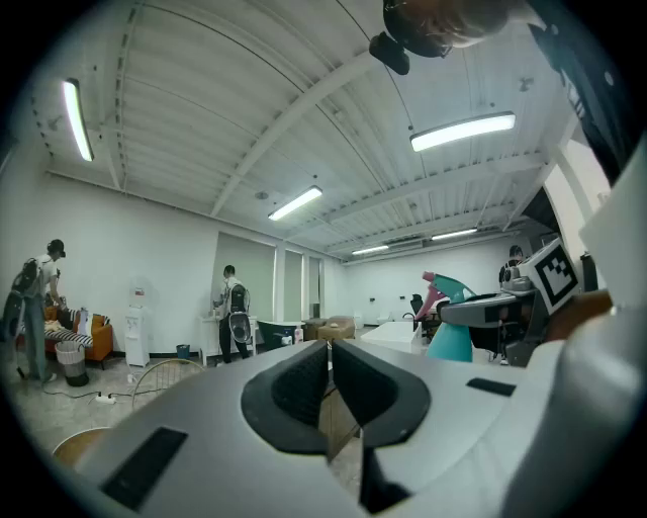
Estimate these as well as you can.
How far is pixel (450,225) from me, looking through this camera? 292.2 centimeters
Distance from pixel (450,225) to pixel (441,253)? 147.6 centimeters
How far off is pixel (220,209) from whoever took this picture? 263.1 centimeters
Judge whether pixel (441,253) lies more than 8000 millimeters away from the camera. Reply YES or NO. NO
